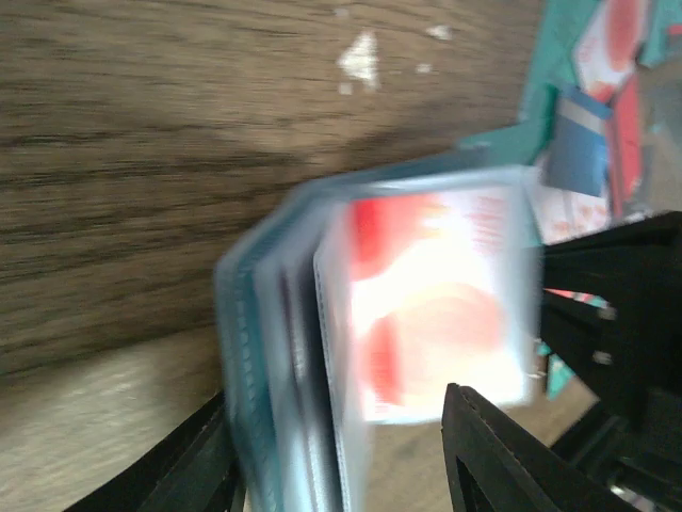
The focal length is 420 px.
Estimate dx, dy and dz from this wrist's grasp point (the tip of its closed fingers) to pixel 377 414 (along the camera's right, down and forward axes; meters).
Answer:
(0.011, 0.020, 0.052)

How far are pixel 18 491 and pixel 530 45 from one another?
9.78 inches

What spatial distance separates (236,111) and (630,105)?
28.9 centimetres

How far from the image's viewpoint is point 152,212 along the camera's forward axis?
0.106 meters

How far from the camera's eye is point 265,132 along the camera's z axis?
121mm

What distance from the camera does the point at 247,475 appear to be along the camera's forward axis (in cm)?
8.4

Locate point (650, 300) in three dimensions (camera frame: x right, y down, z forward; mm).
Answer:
(95, 13, 128)

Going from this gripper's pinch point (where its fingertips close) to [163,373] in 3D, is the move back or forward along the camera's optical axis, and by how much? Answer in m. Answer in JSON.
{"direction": "forward", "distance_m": 0.021}

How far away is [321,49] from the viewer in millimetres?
127

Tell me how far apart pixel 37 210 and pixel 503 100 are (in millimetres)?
184

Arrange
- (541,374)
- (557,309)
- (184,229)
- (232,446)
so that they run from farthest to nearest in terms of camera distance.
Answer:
1. (541,374)
2. (557,309)
3. (184,229)
4. (232,446)

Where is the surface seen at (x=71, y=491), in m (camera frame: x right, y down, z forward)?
(-0.071, 0.060, 0.107)

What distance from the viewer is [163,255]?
0.110 metres

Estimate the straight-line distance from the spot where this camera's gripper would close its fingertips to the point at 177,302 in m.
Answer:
0.056

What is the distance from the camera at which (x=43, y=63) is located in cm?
8.6

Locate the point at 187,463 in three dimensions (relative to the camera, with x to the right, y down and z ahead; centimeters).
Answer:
(-2.3, 3.0, 6.0)

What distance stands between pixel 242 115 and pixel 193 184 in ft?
0.077

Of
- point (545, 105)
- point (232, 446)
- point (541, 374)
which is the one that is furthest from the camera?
point (541, 374)

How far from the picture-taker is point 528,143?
0.210 meters

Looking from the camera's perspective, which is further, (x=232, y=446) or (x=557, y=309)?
(x=557, y=309)

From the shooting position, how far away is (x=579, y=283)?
0.495ft

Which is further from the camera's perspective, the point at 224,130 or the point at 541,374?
the point at 541,374

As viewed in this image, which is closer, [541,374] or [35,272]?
[35,272]

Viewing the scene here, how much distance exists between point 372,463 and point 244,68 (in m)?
0.164

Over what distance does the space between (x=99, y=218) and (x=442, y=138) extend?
128 mm

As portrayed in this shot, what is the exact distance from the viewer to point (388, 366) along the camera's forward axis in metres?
0.142

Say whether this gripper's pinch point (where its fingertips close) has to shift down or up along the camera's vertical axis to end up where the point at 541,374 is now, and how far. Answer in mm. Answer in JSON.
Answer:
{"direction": "down", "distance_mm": 44}
